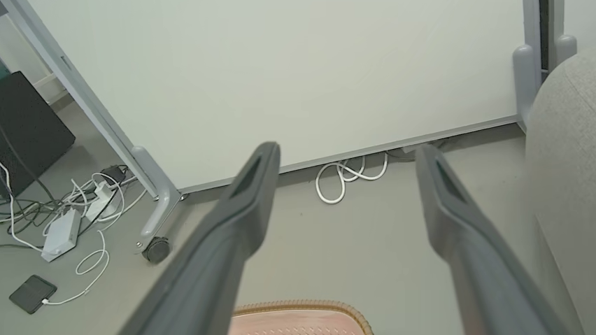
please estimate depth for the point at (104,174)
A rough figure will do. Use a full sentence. From where the picture was taken, the point at (104,174) is about 138 cm away.
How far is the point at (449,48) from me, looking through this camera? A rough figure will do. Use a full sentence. In camera coordinates, the point at (449,48) has a depth of 63 cm.
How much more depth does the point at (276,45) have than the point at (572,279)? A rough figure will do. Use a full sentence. Compared with the point at (572,279), the point at (276,45) is farther from the lens by 37 cm.
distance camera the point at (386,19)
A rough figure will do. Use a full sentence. The camera sees the point at (386,19) at a depth of 62 cm.
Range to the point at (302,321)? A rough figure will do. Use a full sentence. Seen from the camera, the point at (302,321) lies at a depth of 50 cm.
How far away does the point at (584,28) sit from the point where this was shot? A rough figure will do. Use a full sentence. The distance between the lens and the point at (584,28) is 55 cm.
